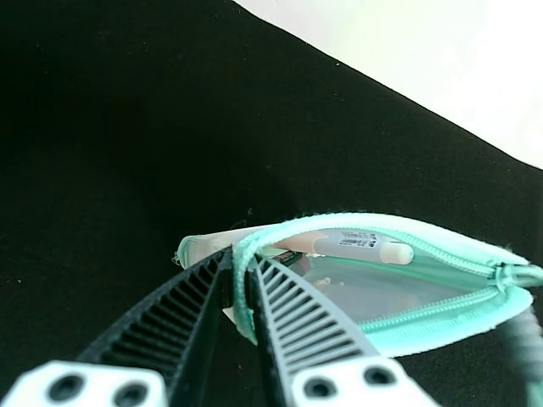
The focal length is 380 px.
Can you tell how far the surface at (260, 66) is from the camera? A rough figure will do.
10 in.
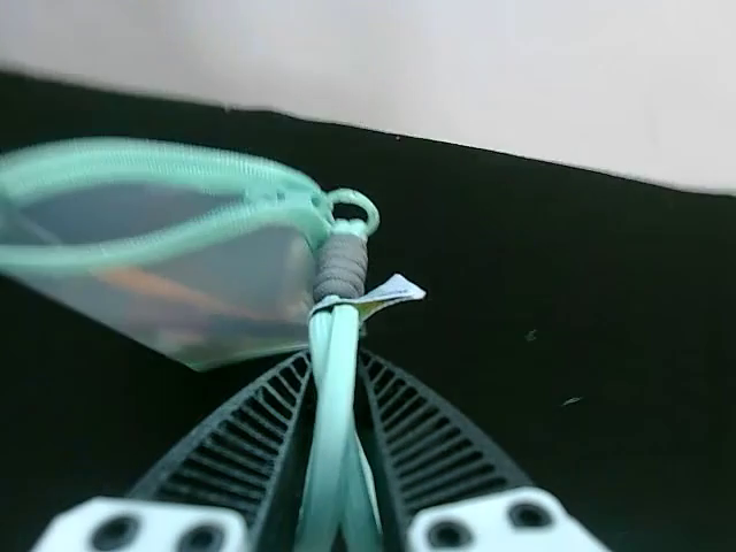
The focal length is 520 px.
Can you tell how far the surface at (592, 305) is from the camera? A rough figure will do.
15 in.
